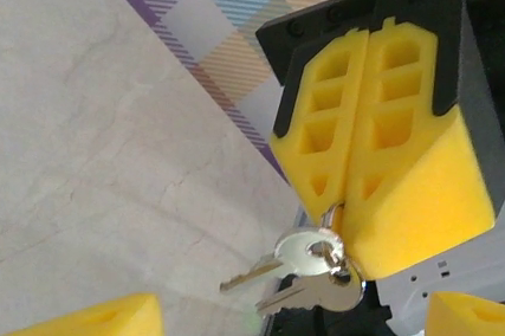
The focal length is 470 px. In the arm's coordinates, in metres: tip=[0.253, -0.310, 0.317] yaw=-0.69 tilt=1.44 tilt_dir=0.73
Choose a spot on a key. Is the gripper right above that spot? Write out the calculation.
Key: pixel (298, 254)
Spot straight below the gripper: below the picture
Gap right in the picture ≈ -0.001 m
Gap up in the picture ≈ 0.014 m
Picture right, in the arm's axes = (cos(yaw), sin(yaw)) = (cos(-0.69), sin(-0.69)) = (0.771, -0.637)
Picture up, in the arm's axes = (-sin(yaw), cos(yaw)) = (0.637, 0.771)
Move = gap right × picture right + gap up × picture up = -0.001 × (0.771, -0.637) + 0.014 × (0.637, 0.771) = (0.008, 0.011) m
New position = tip + move = (0.253, -0.310) + (0.008, 0.011) = (0.261, -0.299) m
Length of the move = √(0.008² + 0.011²) = 0.014 m
Lined up (within 0.02 m)? 0.014 < 0.02, so yes
